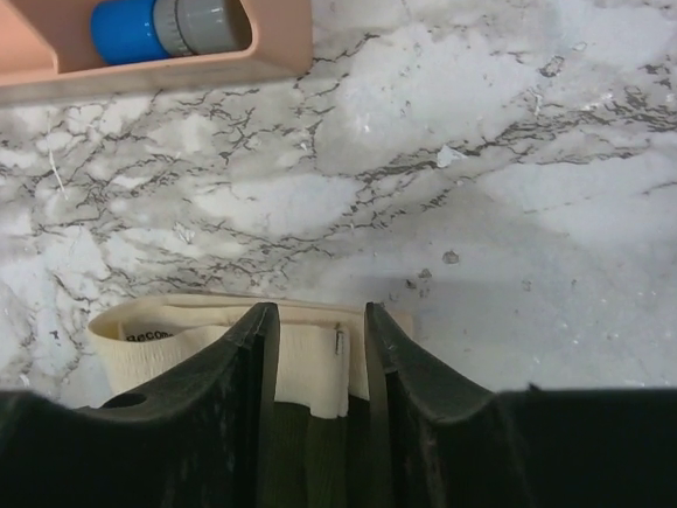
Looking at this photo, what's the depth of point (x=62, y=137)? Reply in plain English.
Roughly 22.5cm from the viewpoint.
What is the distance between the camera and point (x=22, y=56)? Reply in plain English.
18.9cm or so.
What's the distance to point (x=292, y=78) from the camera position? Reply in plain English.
It's 17.9cm away.
